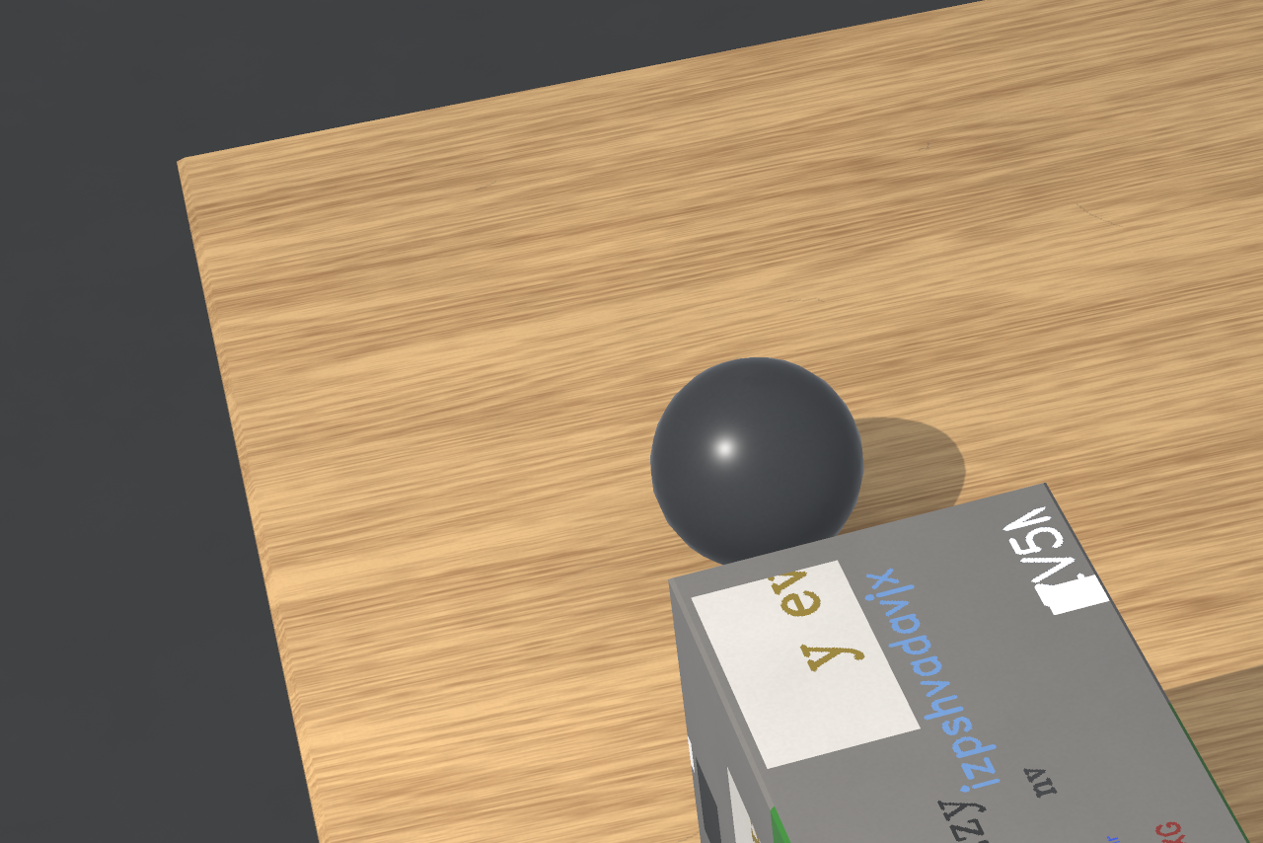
Give an estimate of the distance between the spot at x=805, y=291 and the spot at x=941, y=720. Give it in metres. Roughly is fine. Return JSON.
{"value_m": 0.23}

Give an estimate of the distance between the ball near x=756, y=460 and the spot at x=158, y=117. Give it in metres. Roughly is fine. Return JSON.
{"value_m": 1.58}

Give an estimate of the distance between the spot at x=974, y=86 and the spot at x=813, y=278. Give it in metres. Roughly is fine. Return JSON.
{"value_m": 0.08}

Give an estimate of the distance between the spot at x=403, y=315 and the spot at x=1071, y=730. Give it in metres. Roughly is fine. Return JSON.
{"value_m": 0.27}

